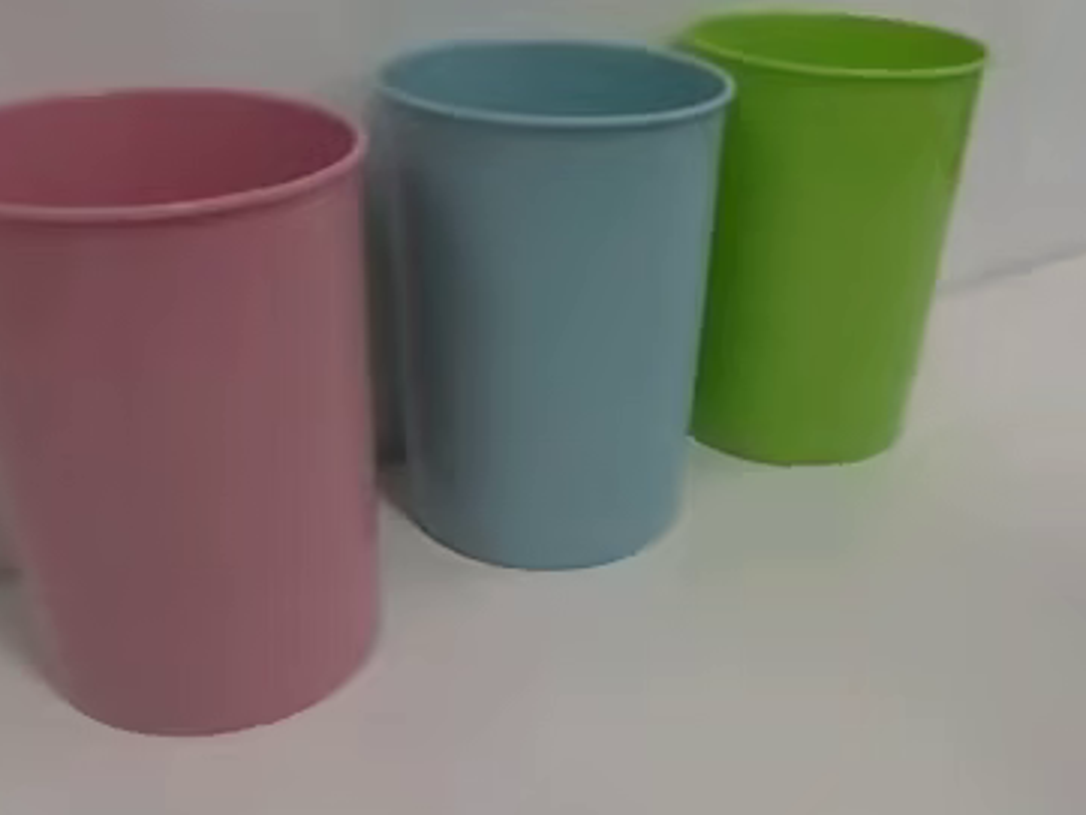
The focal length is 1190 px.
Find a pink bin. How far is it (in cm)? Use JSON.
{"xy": [160, 404], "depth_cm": 40.6}
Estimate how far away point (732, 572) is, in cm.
60.9
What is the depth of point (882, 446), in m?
0.721
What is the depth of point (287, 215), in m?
0.393
